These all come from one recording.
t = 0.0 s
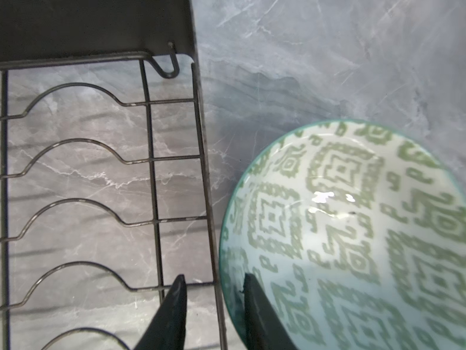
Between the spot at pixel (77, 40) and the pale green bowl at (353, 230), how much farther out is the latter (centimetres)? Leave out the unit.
3

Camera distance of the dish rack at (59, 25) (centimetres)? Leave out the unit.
10

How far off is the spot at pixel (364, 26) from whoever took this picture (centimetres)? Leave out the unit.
18

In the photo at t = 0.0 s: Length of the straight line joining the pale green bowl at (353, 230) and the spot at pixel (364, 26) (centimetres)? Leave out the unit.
16

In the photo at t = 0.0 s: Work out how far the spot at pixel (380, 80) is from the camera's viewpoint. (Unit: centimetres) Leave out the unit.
17

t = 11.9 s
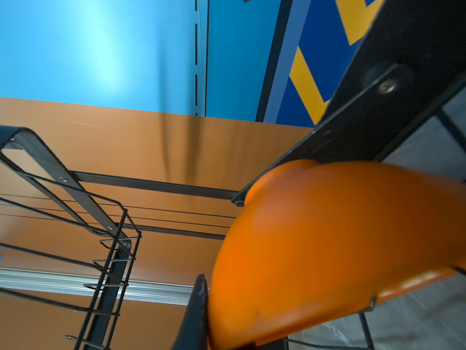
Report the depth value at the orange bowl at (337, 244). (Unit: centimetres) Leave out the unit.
6

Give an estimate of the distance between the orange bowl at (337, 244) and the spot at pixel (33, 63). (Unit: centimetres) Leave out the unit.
32

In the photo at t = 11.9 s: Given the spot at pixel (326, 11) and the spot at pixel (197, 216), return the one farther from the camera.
spot at pixel (197, 216)

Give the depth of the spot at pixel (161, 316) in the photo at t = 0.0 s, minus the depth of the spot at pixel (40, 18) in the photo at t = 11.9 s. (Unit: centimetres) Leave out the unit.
-11

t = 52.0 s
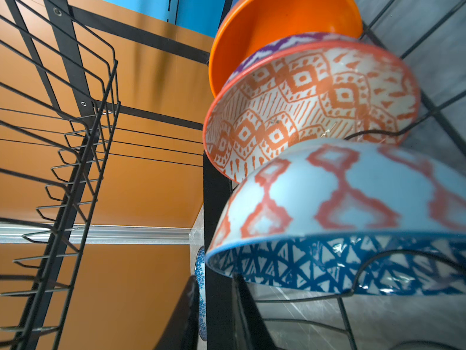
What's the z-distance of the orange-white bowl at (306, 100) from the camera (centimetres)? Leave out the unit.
15

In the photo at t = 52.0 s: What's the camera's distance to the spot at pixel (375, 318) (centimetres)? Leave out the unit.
14

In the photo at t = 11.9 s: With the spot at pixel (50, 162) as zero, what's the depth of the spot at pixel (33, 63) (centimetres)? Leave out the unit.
8

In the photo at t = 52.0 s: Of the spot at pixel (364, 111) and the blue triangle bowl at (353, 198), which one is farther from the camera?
spot at pixel (364, 111)

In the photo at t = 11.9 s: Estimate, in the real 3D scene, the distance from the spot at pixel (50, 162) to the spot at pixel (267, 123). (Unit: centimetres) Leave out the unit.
22

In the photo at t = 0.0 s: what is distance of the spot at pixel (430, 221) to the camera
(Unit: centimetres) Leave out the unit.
12

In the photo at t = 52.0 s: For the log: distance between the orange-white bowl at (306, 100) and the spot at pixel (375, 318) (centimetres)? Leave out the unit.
15

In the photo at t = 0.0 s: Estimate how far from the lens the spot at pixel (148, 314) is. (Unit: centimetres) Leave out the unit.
13

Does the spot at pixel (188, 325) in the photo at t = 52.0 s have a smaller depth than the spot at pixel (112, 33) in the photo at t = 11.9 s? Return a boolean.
True

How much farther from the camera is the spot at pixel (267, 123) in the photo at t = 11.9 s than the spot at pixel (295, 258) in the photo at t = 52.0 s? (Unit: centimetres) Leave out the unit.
11

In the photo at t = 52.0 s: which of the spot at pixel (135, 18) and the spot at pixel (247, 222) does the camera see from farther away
spot at pixel (135, 18)

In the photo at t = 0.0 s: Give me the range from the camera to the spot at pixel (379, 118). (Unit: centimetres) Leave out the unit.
17

